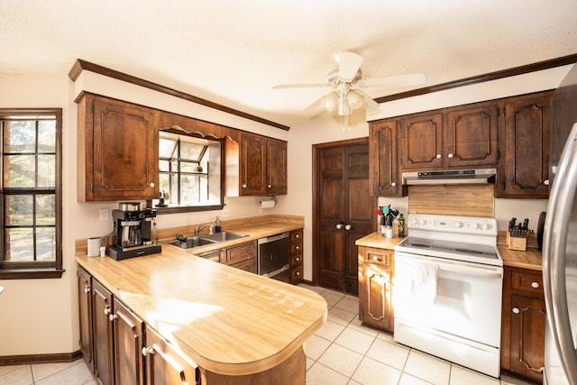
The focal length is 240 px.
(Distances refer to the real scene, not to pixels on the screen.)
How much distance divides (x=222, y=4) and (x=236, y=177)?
2029 millimetres

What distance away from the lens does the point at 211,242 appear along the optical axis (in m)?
2.76

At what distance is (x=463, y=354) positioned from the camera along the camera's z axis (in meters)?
1.98

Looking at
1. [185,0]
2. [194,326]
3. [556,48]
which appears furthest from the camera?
[556,48]

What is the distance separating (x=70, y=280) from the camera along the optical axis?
6.84 ft

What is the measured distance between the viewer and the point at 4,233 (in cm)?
211

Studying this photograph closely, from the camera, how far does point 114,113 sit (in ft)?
6.72

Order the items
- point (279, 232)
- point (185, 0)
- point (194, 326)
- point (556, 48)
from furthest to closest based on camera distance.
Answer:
point (279, 232) > point (556, 48) > point (185, 0) > point (194, 326)

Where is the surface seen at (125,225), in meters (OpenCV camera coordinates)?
(-1.35, 0.28, 2.02)

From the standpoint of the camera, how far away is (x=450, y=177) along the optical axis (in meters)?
2.29

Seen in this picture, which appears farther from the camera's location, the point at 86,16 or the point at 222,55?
the point at 222,55

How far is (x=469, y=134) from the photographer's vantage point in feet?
7.51

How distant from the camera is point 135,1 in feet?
4.26

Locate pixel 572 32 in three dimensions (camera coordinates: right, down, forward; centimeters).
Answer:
(186, -105, 159)

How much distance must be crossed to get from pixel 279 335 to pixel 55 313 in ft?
7.63

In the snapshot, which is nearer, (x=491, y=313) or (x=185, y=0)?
(x=185, y=0)

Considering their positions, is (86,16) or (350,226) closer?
(86,16)

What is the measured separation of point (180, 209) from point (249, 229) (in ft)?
3.09

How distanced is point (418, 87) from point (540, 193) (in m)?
1.39

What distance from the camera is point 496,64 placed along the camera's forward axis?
2.01 m

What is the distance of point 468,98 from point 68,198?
146 inches

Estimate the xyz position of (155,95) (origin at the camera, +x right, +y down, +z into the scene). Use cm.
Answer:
(-127, -93, 232)

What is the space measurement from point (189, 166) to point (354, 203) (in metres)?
2.27
